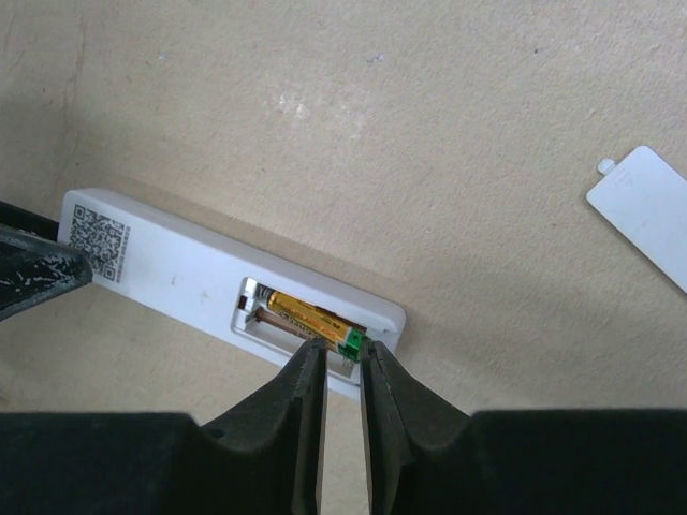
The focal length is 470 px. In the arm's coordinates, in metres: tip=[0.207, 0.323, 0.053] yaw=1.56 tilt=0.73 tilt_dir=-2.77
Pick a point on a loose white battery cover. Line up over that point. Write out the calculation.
Loose white battery cover: at (685, 237)
Where the gripper would land: (355, 335)
Offset right in the picture: about 0.103 m
Offset up in the picture: about 0.035 m
Picture right, in the arm's axes = (cos(yaw), sin(yaw)) = (cos(1.56), sin(1.56)) = (0.011, 1.000)
Picture up, in the arm's axes = (-sin(yaw), cos(yaw)) = (-1.000, 0.011)
Move = offset right * picture right + offset up * picture up = 0.103 * (0.011, 1.000) + 0.035 * (-1.000, 0.011) = (-0.034, 0.103) m
Goal = tip + move = (0.207, 0.323) + (-0.034, 0.103) = (0.173, 0.426) m
Distance to move = sqrt((-0.034)^2 + 0.103^2) = 0.108 m
Lined up before the move (within 0.02 m)? 0.108 >= 0.02, so no
